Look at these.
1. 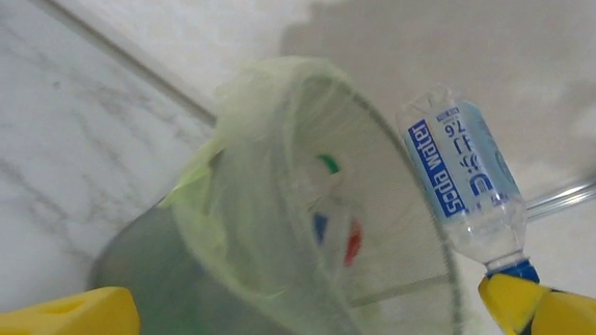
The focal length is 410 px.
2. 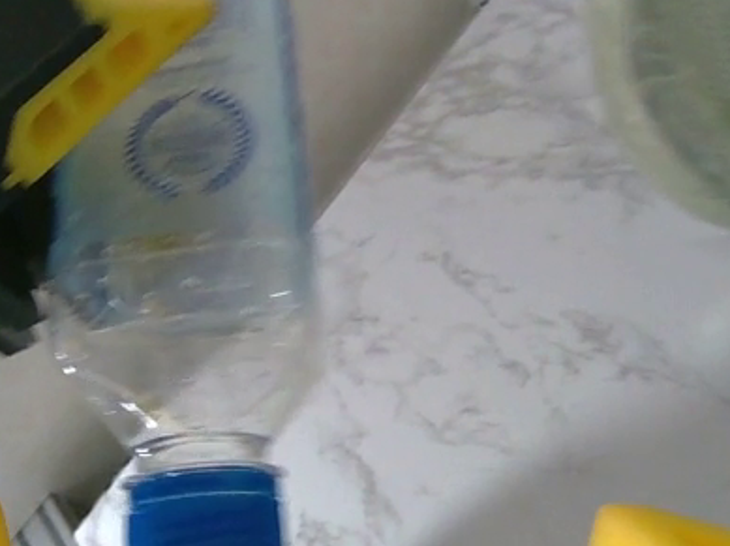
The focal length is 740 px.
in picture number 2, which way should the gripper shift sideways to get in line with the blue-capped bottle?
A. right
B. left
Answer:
B. left
